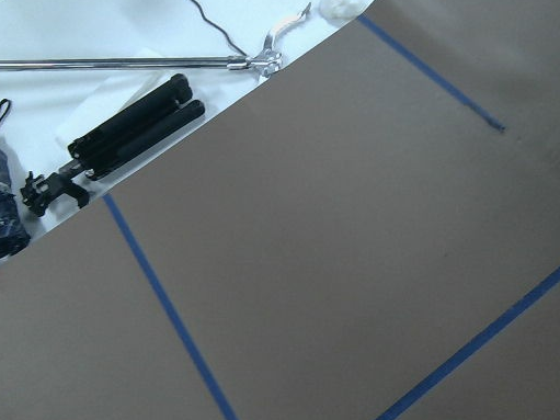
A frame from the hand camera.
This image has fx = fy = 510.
Depth reading at the tripod located at (128,137), in centimetres?
75.4

Depth reading at the point at (300,250), in centimetres?
54.0

Depth reading at the point at (92,405), in centimetres?
51.3

Depth reading at the point at (318,180), in centimetres?
57.1

Depth reading at the point at (283,79), in centimetres?
64.3

Depth reading at the point at (118,70), in centimetres?
86.0

